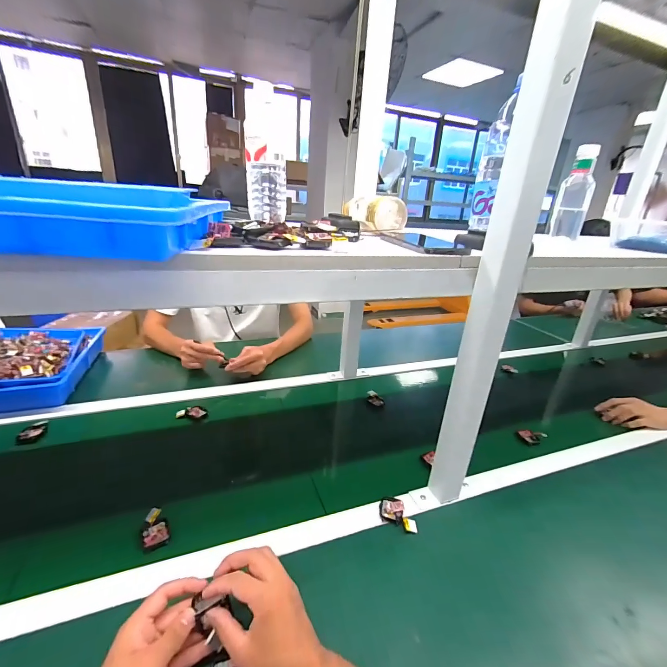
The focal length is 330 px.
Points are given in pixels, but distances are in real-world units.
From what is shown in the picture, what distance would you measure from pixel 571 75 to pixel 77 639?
831mm

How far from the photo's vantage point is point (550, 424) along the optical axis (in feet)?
3.68

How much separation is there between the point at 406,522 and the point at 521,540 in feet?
0.54

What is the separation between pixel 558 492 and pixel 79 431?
911mm

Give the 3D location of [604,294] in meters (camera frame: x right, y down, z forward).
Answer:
(0.891, -0.129, 1.097)

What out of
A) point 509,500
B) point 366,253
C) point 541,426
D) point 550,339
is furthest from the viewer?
point 550,339

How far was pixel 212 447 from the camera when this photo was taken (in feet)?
2.53

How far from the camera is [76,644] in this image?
387 mm

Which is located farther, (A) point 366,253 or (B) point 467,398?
(B) point 467,398

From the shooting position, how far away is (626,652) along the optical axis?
38.6 cm

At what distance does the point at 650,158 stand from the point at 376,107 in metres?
0.90

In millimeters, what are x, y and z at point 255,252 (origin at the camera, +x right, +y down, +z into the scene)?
(-88, -91, 378)

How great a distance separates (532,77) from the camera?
35.8 centimetres

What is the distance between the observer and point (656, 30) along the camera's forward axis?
37.84 inches

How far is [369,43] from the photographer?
26.11 inches

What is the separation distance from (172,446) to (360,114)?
2.737 feet

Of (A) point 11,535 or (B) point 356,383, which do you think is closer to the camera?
(A) point 11,535

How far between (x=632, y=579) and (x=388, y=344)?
1058 millimetres

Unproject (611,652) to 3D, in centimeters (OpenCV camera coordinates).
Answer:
(32.0, 36.9, 38.5)

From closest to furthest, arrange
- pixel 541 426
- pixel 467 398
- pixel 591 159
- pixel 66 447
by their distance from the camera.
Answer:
pixel 467 398, pixel 66 447, pixel 591 159, pixel 541 426

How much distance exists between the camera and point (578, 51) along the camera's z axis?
0.34 meters

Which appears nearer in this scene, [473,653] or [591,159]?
[473,653]

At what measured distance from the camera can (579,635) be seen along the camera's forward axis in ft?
1.30
